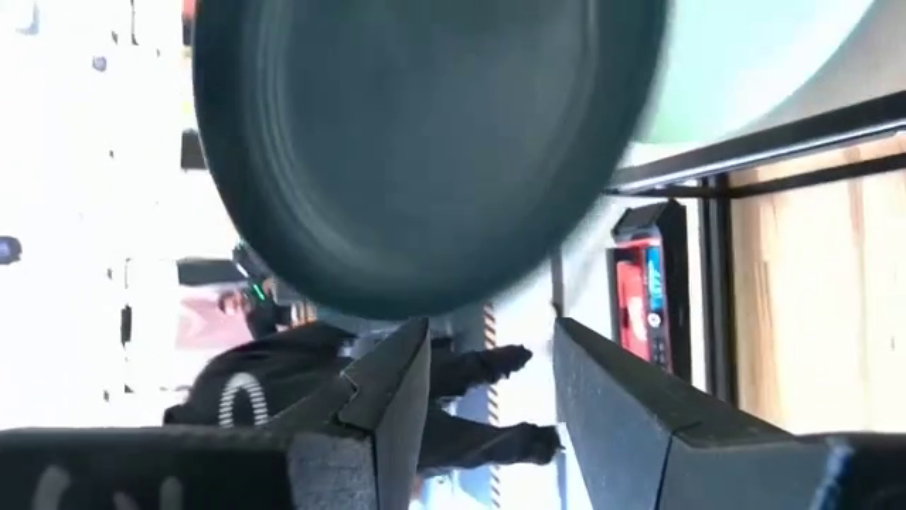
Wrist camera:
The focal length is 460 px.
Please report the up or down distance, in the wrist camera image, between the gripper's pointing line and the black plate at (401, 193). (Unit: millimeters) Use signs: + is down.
-18
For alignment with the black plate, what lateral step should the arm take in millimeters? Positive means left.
32
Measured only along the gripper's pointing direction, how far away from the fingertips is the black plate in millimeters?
84
